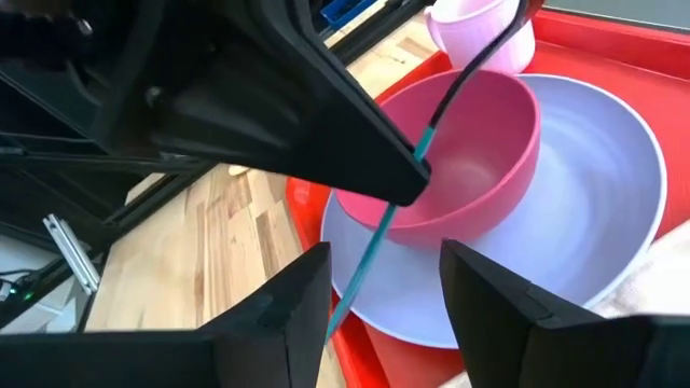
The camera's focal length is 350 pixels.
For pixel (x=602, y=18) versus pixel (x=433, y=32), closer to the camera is pixel (x=602, y=18).
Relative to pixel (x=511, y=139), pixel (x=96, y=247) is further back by 0.400 metres.
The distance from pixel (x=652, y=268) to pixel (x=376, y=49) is 0.517 metres.
